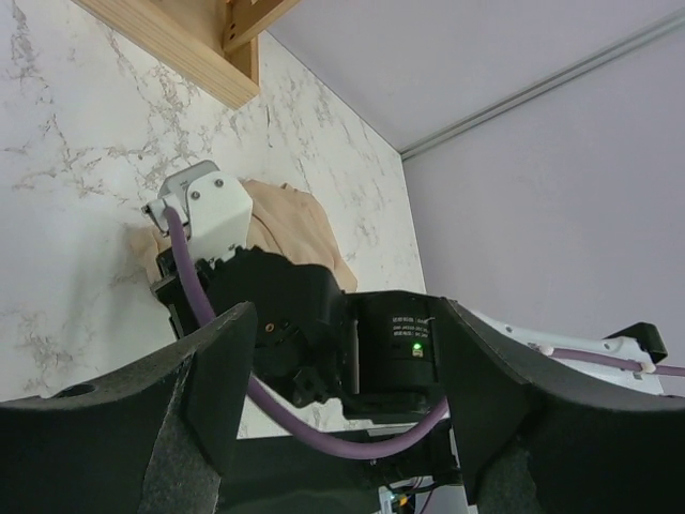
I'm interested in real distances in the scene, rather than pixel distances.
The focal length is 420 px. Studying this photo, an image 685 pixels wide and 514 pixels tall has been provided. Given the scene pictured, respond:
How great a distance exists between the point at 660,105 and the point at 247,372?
105.7 centimetres

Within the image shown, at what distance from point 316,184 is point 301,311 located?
563 mm

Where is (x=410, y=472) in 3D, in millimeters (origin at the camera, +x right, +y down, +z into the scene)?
(95, 326, 636)

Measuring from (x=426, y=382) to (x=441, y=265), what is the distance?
0.834 meters

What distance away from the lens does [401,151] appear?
119.7 centimetres

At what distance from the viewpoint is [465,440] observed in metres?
0.115

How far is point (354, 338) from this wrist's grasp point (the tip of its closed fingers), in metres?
0.137

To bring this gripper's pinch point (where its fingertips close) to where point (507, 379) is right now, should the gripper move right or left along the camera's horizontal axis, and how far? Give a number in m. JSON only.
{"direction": "right", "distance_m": 0.034}

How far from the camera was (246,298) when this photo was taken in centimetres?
22.4

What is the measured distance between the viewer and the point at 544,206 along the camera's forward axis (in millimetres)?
953

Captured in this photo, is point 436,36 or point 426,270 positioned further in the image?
point 426,270

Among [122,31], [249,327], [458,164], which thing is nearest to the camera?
[249,327]

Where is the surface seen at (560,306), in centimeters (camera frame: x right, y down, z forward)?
(44.8, 10.1, 88.0)

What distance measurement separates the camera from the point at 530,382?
0.077 m

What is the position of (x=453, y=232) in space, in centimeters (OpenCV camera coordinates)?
(26.7, -6.6, 106.9)

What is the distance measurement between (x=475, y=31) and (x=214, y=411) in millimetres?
977

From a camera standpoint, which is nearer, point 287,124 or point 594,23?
point 287,124

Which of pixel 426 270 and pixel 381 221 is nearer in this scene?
pixel 381 221

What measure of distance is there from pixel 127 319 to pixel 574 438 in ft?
1.361

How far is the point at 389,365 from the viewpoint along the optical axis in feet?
0.847

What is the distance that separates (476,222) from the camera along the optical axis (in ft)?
3.410

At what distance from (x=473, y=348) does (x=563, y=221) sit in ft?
3.056

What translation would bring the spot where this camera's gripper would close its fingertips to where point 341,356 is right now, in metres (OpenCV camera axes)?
(-0.002, 0.040, 0.103)

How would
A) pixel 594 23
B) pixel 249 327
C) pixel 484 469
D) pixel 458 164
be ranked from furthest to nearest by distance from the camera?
pixel 458 164 → pixel 594 23 → pixel 249 327 → pixel 484 469

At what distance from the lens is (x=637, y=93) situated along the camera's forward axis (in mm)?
894

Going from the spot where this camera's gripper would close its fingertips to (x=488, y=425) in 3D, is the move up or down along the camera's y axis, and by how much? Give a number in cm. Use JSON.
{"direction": "down", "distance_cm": 2.0}

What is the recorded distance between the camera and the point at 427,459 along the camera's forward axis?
62.0cm
